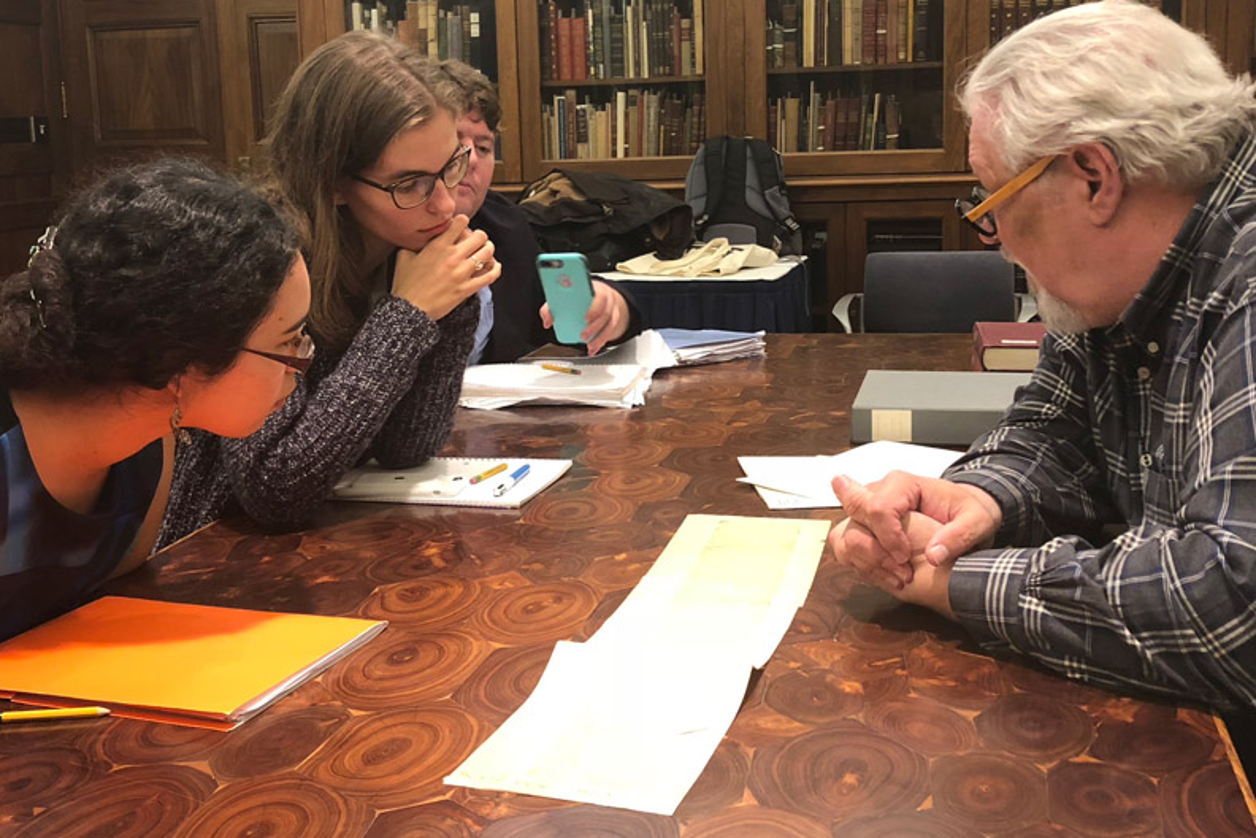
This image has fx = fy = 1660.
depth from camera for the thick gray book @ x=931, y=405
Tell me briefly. The thick gray book @ x=931, y=405 sits 194.1 cm from the camera.
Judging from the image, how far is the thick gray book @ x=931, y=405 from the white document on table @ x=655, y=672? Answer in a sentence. The white document on table @ x=655, y=672 lies at a distance from the thick gray book @ x=931, y=405 of about 74.7 cm.
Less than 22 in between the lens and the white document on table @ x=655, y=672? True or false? False.
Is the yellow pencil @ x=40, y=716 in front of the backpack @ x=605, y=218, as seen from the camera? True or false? True.
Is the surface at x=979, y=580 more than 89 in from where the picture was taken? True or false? False.
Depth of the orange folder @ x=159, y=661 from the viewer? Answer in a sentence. From where the picture was taken, the orange folder @ x=159, y=661 is about 133.8 cm away.
